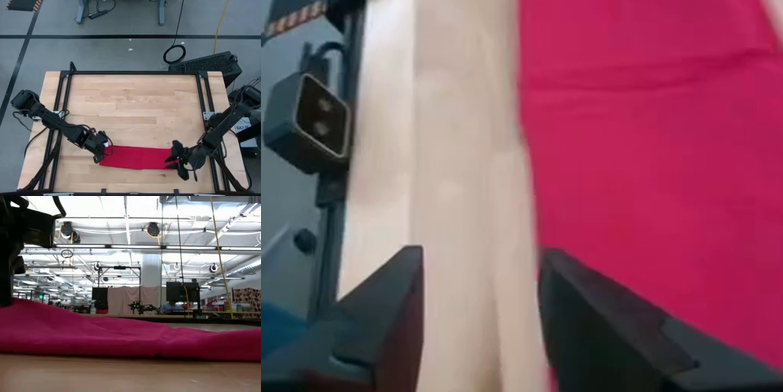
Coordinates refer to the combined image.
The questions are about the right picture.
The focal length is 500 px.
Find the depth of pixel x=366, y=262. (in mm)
Close to 260 mm.

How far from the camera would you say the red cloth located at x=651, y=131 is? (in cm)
It's 23.8 cm away.

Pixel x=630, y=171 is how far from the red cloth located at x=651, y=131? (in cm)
2.2 cm

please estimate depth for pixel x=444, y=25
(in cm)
Around 32.1 cm.

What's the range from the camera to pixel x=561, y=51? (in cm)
Around 27.6 cm.

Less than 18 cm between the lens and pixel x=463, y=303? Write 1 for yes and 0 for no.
0

